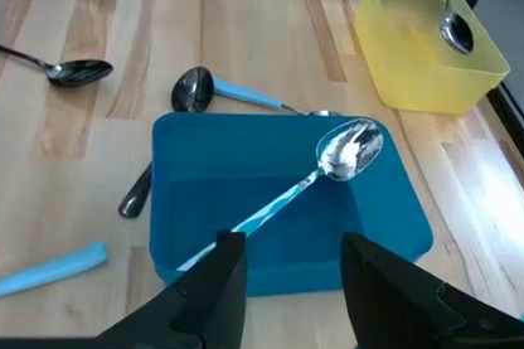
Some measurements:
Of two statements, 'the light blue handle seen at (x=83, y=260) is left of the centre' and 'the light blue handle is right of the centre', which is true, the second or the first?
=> The first
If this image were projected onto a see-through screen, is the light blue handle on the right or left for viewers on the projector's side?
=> Left
